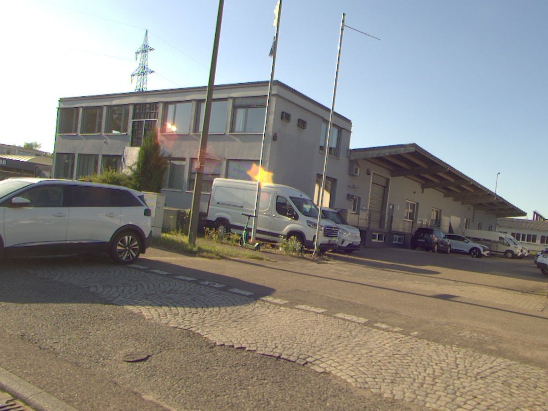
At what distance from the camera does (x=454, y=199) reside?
48.3 metres

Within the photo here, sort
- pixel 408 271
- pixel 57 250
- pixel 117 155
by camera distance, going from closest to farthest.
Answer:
pixel 57 250
pixel 408 271
pixel 117 155

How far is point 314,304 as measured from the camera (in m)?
7.72

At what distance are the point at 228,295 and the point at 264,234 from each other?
9.66m

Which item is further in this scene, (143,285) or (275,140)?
(275,140)

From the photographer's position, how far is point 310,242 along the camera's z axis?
1638 centimetres

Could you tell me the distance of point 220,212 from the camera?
19.2m

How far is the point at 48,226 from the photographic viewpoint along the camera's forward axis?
883 cm

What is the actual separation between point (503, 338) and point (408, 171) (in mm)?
28475

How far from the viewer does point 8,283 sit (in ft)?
24.6

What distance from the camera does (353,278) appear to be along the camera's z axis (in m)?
11.7

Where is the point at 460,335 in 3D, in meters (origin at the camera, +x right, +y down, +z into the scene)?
(2.74, 1.83, 6.23)

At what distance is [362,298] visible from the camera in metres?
8.53

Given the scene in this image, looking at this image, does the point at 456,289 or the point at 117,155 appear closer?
the point at 456,289

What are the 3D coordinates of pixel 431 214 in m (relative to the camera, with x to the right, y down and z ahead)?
(15.68, 0.82, 43.02)

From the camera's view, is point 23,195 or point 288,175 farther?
point 288,175

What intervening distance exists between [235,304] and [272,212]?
33.6 feet

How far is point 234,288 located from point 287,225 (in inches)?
338

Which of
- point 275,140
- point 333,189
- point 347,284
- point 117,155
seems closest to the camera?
point 347,284

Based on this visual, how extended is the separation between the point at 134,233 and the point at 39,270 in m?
2.13

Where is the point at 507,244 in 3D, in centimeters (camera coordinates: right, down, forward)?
(2288, 361, 4153)

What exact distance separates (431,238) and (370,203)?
543 cm

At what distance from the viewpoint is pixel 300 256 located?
15.1 m
